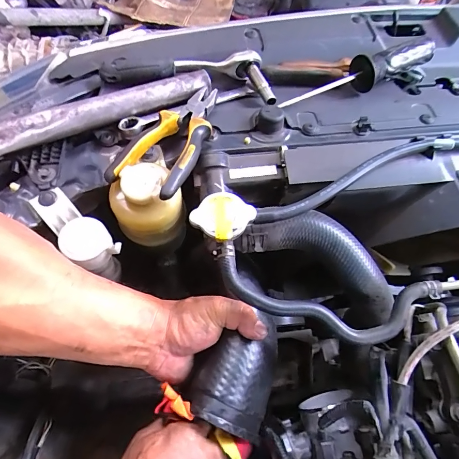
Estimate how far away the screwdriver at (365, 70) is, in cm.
44.1
